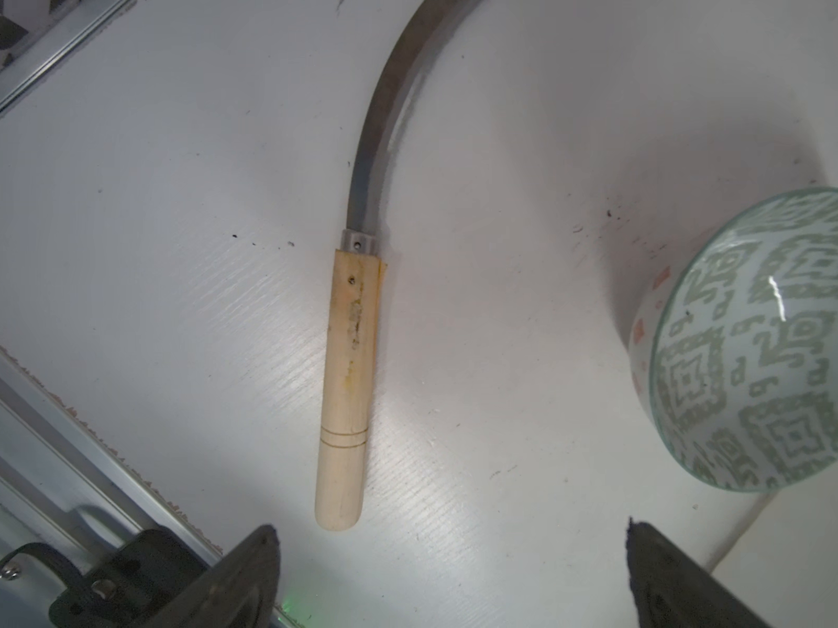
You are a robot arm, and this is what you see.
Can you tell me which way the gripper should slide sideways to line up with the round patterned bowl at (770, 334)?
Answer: right
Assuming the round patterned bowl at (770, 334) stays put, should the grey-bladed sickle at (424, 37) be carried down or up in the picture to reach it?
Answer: down
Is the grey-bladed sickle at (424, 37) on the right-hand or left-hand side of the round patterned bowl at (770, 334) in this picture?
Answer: left
